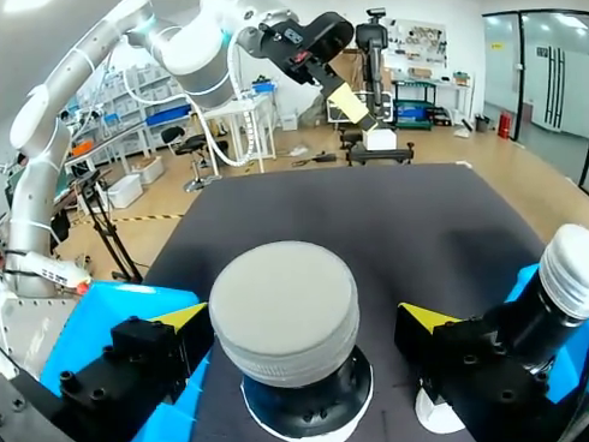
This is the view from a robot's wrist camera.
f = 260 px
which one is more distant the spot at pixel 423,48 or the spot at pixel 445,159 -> The spot at pixel 423,48.
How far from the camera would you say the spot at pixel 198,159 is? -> 9.6 ft.
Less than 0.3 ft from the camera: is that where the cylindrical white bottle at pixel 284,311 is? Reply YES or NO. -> YES.
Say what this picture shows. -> A wrist-camera view shows black gripper jaws with yellow parts around a white-capped black object over a dark tabletop, with a white robot arm and a workshop behind.
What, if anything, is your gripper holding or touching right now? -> My jaws are on either side of a black cylindrical object with a large white ribbed cap, though I can't tell if they are touching it.
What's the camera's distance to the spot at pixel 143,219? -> 6.8 ft.
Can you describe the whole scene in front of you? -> Two black gripper jaws with yellow parts flank a black object with a white ribbed cap above a dark table, with bright blue bins at the left and right and another white-capped object at the right. A white robot arm reaches over the far side of the table, its gripper near a small white box. Behind it is a bright workshop with a tan floor, workbenches, shelves of bins, a tool board and glass doors.
